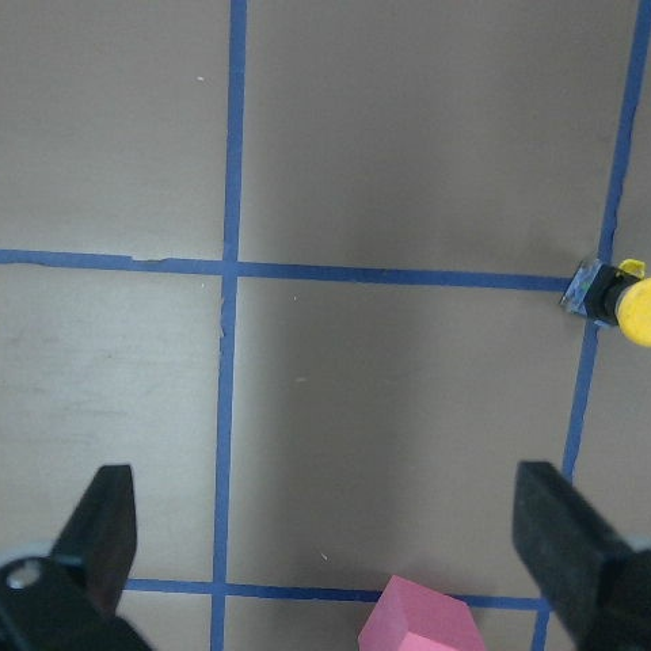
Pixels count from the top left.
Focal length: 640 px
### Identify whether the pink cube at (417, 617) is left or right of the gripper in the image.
Right

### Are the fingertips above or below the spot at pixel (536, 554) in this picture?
Above

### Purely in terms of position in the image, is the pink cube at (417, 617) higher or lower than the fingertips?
Lower

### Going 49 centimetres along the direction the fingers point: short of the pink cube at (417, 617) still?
No

